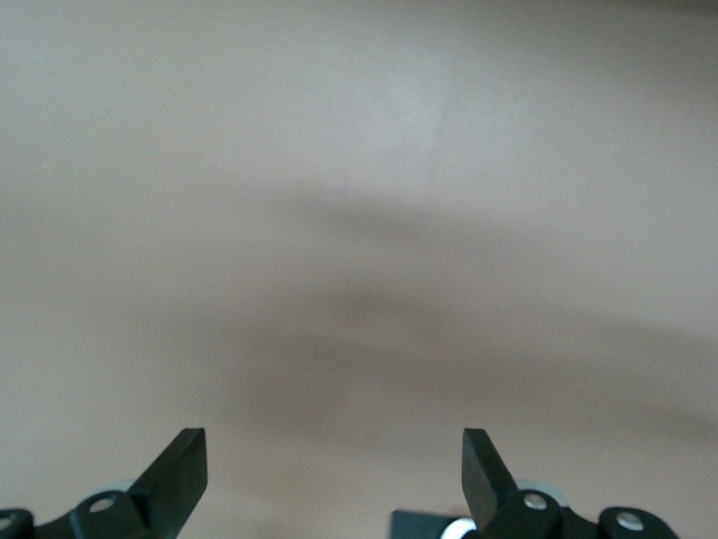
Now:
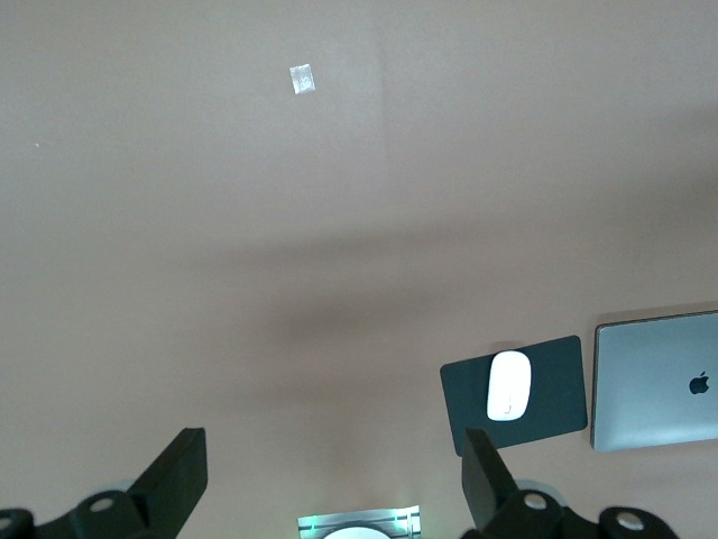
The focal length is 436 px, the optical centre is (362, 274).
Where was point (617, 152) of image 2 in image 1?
[654, 362]
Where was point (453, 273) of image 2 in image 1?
[436, 425]
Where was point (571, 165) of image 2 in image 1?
[599, 359]
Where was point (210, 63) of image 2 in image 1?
[246, 141]
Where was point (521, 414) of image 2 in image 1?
out of view
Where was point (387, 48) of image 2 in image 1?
[437, 182]
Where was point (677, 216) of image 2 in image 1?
[700, 447]
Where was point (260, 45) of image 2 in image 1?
[303, 139]
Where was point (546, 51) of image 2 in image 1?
[610, 237]
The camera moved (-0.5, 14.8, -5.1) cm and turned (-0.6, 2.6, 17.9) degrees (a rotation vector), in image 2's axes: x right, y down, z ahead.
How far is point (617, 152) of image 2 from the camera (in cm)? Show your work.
Match in image 1: (654, 362)
Lens distortion: small
Without the rotation = (654, 362) rotated by (0.6, -2.6, -17.9) degrees = (638, 267)
Disparity in y = 267 - 152 = 115 px
Pixels from centre = 267 - 274 = -7 px
Depth = (focal length * move down - pixels from centre * move ahead) / disparity = (436 * 14.8 - (-7) * (-5.1)) / 115 = (6452.8 - 35.7) / 115 = 6417.1 / 115 = 55.8 cm
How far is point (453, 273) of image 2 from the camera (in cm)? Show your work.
Match in image 1: (436, 425)
Lens distortion: small
Without the rotation = (436, 425) rotated by (0.6, -2.6, -17.9) degrees = (457, 392)
Disparity in y = 392 - 273 = 119 px
Pixels from centre = 392 - 274 = 118 px
Depth = (focal length * move down - pixels from centre * move ahead) / disparity = (436 * 14.8 - 118 * (-5.1)) / 119 = (6452.8 - (-601.8)) / 119 = 7054.6 / 119 = 59.3 cm
